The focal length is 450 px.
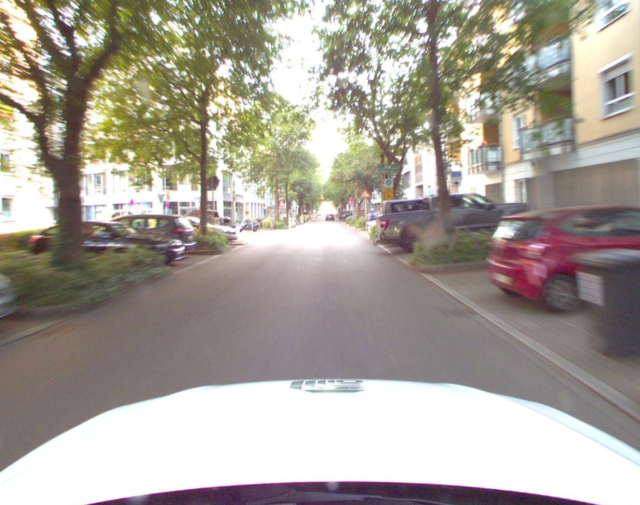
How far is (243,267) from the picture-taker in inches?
514

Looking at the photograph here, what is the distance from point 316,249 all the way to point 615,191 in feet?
34.7

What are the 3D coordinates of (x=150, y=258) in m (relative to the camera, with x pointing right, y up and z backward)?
(-4.37, -0.12, -11.55)

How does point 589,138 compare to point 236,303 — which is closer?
point 236,303

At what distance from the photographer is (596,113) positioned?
46.9 ft

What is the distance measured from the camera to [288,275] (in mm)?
11049

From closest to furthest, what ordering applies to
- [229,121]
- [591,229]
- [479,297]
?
[591,229] < [479,297] < [229,121]

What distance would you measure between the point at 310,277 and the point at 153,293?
345 cm

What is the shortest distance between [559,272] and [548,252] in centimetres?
37

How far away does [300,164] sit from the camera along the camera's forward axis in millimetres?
43374

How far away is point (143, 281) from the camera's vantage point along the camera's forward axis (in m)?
10.5

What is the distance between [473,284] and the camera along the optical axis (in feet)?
29.5

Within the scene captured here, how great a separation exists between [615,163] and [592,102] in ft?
7.44

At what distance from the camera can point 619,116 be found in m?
13.2

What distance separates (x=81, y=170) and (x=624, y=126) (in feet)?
48.4

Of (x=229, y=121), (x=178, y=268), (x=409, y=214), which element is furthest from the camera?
(x=229, y=121)

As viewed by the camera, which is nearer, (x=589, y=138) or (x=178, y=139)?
(x=589, y=138)

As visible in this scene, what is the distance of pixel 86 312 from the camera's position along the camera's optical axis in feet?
25.8

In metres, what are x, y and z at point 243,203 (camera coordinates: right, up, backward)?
(-10.28, 6.65, -59.71)

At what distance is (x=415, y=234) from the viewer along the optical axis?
16.8m

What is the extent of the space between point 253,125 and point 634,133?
16359 mm

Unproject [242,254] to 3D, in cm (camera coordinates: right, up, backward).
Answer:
(-308, -4, -1776)

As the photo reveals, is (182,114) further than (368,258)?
Yes
